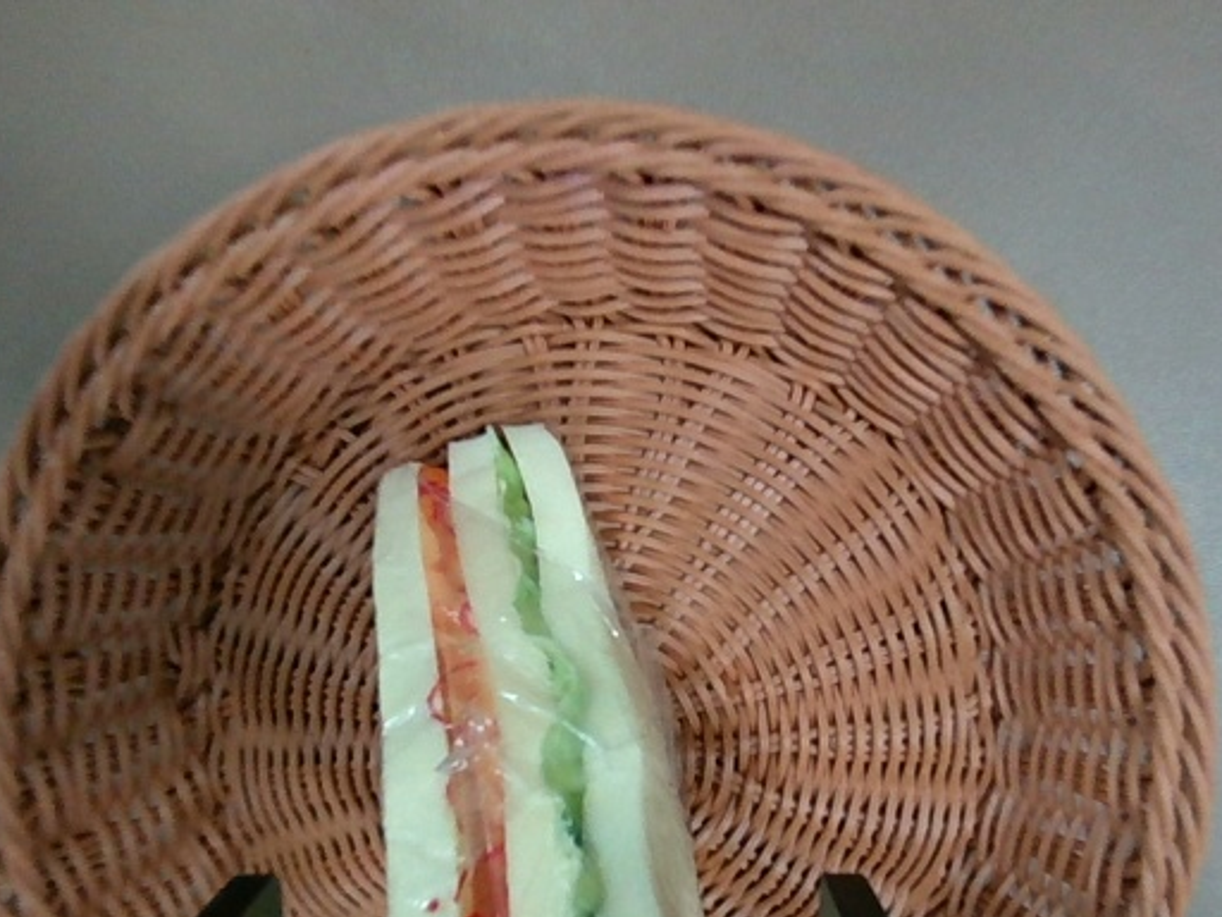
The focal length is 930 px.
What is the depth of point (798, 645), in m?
0.247
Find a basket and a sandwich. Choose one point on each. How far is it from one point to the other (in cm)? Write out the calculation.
Basket: at (920, 502), depth ≈ 24.3 cm
Sandwich: at (519, 765), depth ≈ 16.1 cm
Difference across the image ≈ 10.7 cm
Depth difference = 24.3 − 16.1 = 8.2 cm
Distance = √(difference across the image² + depth difference²) = √(10.7² + 8.2²) = 13.5 cm
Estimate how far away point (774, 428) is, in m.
0.240
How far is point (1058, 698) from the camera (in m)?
0.230
